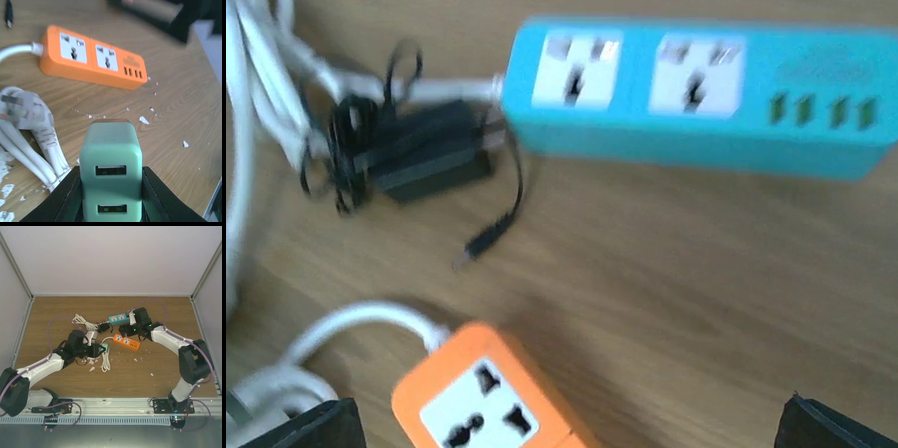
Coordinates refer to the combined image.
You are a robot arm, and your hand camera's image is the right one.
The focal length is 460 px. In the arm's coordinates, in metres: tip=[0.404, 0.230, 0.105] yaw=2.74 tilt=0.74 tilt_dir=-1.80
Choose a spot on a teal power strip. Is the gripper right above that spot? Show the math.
Teal power strip: pixel (708, 97)
Where the gripper would land: (608, 409)
Gap right in the image: about 0.046 m
Gap up in the image: about 0.119 m
Image right, in the arm's axes = (cos(yaw), sin(yaw)) = (cos(2.74), sin(2.74)) = (-0.920, 0.391)
Image up, in the arm's axes = (-sin(yaw), cos(yaw)) = (-0.391, -0.920)
Move = gap right * image right + gap up * image up = 0.046 * (-0.920, 0.391) + 0.119 * (-0.391, -0.920) = (-0.089, -0.091) m
Goal = tip + move = (0.404, 0.230) + (-0.089, -0.091) = (0.315, 0.139) m
Length of the move = sqrt((-0.089)^2 + (-0.091)^2) = 0.127 m
Lined up (within 0.02 m)? 0.127 >= 0.02, so no
